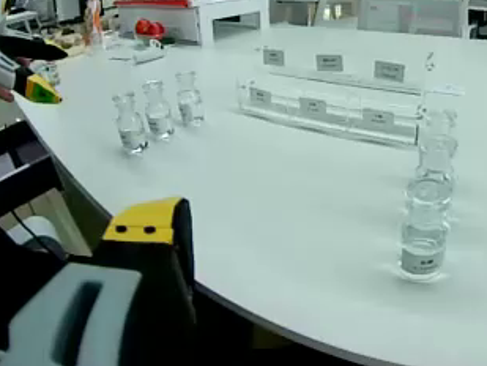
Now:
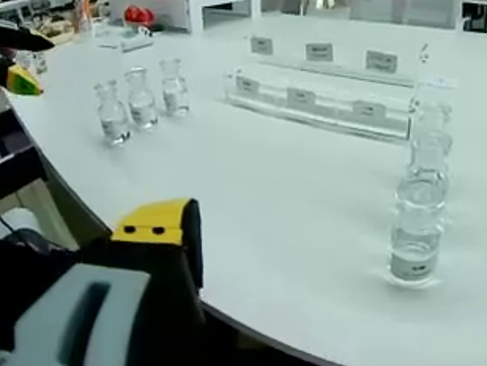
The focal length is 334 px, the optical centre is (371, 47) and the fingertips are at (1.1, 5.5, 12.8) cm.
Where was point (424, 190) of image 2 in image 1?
[431, 188]
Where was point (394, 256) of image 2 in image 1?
[404, 251]
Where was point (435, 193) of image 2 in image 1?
[442, 190]
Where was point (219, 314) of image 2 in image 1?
[235, 307]
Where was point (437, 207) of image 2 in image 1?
[443, 203]
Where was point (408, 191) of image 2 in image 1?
[416, 190]
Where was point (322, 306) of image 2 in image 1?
[335, 300]
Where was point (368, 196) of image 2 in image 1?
[377, 200]
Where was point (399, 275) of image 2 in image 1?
[408, 269]
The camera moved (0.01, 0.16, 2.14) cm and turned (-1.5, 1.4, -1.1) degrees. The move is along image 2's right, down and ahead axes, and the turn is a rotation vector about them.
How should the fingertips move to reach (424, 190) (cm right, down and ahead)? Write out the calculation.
Match in image 1: (431, 188)
Lens distortion: too large to triangulate
Estimated depth ≈ 22.5 cm
Right of the camera ≈ 3.9 cm
Down from the camera ≈ 10.4 cm
From the fingertips = (right, down, depth) − fingertips = (3.9, 10.4, 22.5) − (1.1, 5.5, 12.8) = (2.8, 4.9, 9.7) cm
If I closed now, would that point be between the fingertips? no
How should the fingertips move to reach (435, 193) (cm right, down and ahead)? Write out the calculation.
Match in image 1: (442, 190)
Lens distortion: too large to triangulate
Estimated depth ≈ 22.3 cm
Right of the camera ≈ 4.7 cm
Down from the camera ≈ 10.6 cm
From the fingertips = (right, down, depth) − fingertips = (4.7, 10.6, 22.3) − (1.1, 5.5, 12.8) = (3.6, 5.1, 9.5) cm
If I closed now, would that point be between the fingertips? no
